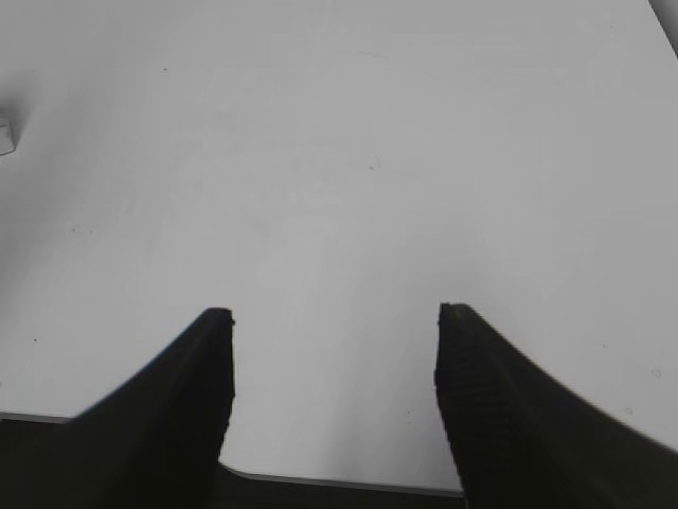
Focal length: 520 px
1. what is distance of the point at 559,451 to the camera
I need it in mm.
67 millimetres.
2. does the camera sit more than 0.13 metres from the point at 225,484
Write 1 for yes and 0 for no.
1
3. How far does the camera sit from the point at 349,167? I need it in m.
About 0.477 metres.
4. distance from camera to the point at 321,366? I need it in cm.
36.5 centimetres, roughly.
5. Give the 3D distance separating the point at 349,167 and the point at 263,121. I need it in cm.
10.7 centimetres or so.
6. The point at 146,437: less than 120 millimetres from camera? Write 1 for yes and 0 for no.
1
